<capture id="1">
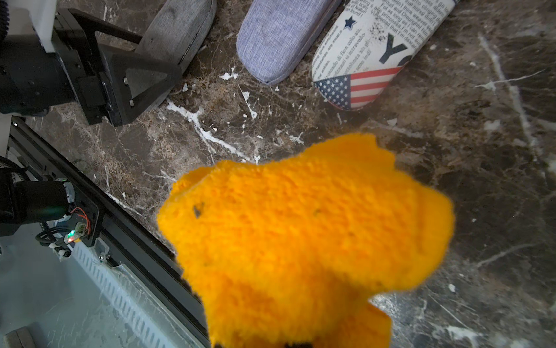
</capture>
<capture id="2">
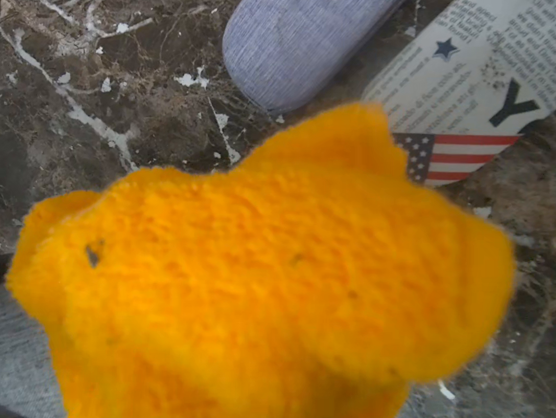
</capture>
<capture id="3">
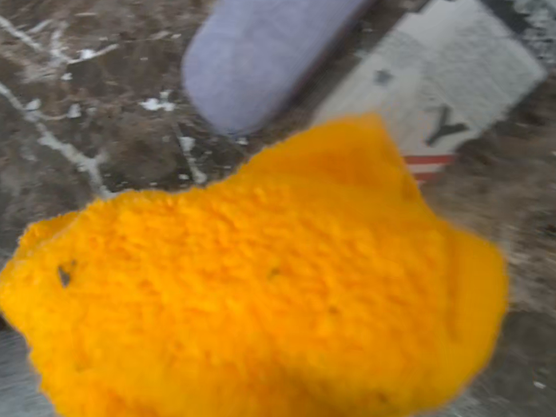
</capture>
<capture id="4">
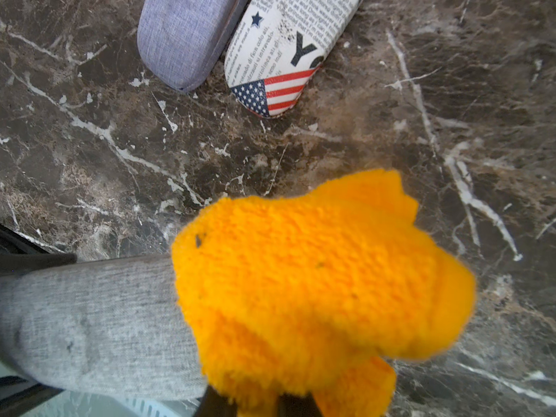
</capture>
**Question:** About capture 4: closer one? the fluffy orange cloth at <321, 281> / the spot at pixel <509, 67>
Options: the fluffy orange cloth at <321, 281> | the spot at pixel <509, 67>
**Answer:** the fluffy orange cloth at <321, 281>

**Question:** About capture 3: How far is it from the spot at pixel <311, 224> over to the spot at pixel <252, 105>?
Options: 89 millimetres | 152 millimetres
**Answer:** 152 millimetres

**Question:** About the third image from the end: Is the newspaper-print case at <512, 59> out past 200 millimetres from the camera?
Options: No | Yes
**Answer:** No

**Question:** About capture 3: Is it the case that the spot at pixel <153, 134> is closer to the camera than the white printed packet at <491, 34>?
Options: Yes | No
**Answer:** No

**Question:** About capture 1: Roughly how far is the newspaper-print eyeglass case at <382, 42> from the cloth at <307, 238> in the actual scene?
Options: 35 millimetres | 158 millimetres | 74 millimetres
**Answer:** 158 millimetres

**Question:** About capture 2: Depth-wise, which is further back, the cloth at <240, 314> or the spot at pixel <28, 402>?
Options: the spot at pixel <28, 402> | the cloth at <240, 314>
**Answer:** the spot at pixel <28, 402>

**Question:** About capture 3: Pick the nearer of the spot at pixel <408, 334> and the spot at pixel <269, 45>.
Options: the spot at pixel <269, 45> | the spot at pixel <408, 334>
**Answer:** the spot at pixel <408, 334>

